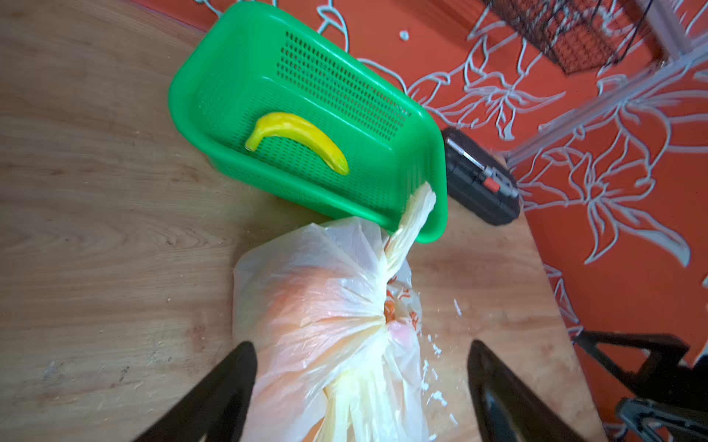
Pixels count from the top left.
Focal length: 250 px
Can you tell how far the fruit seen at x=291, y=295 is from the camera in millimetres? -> 221
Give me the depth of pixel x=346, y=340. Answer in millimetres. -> 211
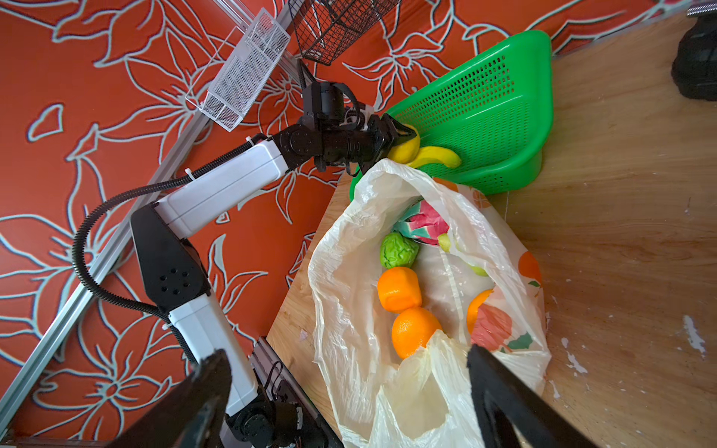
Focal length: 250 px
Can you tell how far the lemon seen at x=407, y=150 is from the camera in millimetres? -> 517
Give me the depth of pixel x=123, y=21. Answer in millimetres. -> 570
